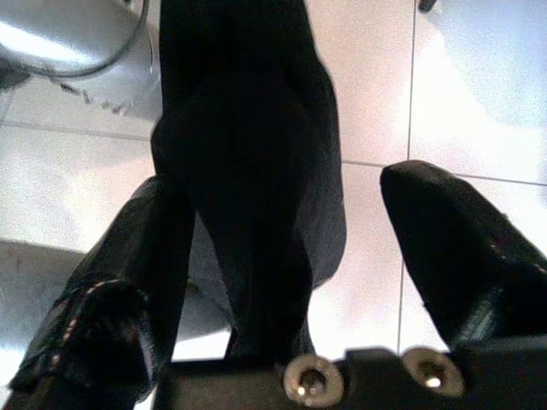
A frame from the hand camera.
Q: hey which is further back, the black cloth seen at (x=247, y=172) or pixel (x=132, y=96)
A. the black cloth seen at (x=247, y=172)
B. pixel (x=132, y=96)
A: B
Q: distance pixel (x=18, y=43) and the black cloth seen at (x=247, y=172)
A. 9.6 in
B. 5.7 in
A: A
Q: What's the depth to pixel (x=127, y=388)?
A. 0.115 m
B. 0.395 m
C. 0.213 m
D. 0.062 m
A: D
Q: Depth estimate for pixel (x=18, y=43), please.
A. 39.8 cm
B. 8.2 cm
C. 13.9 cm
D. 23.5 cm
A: D
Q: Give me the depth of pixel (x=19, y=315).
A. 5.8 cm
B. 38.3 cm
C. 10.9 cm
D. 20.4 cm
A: D
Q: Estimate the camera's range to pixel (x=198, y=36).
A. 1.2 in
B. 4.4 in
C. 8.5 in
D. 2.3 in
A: B
